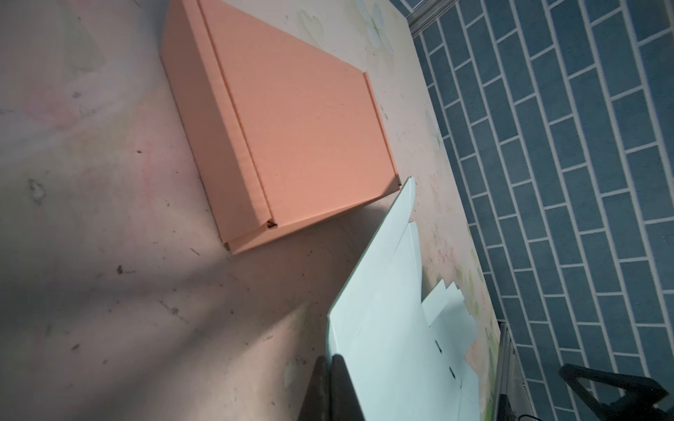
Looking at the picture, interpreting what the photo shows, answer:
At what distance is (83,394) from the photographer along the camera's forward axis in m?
0.083

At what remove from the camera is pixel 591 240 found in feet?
1.579

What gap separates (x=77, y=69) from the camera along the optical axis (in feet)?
0.332

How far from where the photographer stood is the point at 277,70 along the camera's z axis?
128 millimetres

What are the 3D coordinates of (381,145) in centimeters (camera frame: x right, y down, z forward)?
(4.5, -6.7, 20.1)

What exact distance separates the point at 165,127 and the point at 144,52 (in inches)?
1.49

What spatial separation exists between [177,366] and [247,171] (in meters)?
0.086

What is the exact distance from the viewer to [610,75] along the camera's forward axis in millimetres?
421

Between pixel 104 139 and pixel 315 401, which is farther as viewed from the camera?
pixel 104 139

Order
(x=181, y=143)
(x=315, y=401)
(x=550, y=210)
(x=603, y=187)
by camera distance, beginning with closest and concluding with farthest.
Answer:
(x=315, y=401)
(x=181, y=143)
(x=603, y=187)
(x=550, y=210)

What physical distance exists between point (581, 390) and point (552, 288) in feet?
1.175

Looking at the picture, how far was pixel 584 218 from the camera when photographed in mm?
480

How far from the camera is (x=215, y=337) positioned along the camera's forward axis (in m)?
0.117

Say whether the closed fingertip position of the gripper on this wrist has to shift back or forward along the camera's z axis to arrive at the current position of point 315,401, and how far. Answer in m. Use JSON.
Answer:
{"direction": "back", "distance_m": 0.024}

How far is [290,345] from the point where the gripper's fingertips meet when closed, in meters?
0.059

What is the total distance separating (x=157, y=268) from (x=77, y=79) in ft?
0.269

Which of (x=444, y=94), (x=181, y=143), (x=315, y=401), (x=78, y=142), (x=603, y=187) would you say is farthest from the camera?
(x=444, y=94)

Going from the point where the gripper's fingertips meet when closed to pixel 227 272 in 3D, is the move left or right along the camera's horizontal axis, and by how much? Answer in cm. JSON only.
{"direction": "left", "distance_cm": 5.4}

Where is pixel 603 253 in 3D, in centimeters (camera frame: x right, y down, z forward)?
(55.5, 4.3, 47.5)

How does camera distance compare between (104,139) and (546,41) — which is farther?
(546,41)

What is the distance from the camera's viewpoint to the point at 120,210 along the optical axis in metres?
0.101

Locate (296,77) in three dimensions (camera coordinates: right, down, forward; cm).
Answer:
(-1.8, -8.3, 13.8)

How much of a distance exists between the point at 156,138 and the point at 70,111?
29 millimetres

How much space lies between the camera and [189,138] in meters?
0.125

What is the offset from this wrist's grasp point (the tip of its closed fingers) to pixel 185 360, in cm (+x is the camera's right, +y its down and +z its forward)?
(-6.3, 0.4, 1.2)

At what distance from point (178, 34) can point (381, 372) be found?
22.5 centimetres

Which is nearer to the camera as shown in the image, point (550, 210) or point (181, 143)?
point (181, 143)
